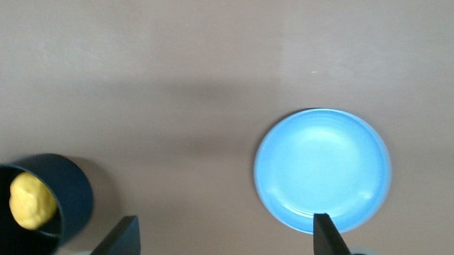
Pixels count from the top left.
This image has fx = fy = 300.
how far till the fingertips are even with the blue plate at (323, 160)
Tell me briefly.

Approx. 28.6 centimetres.

Would the gripper have to move left or right to meet the blue plate at (323, 160)? Answer in a sentence.

It's right for the blue plate at (323, 160).

